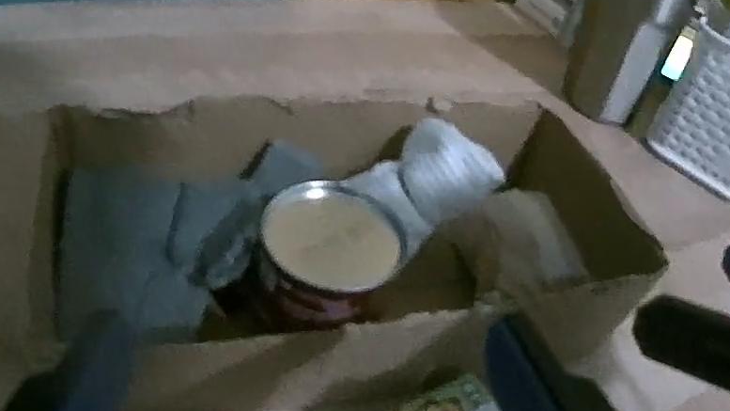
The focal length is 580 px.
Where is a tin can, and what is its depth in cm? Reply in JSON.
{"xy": [332, 246], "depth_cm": 20.5}
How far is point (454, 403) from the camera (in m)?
0.204
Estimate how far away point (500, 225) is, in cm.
25.1
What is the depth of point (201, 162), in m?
0.262
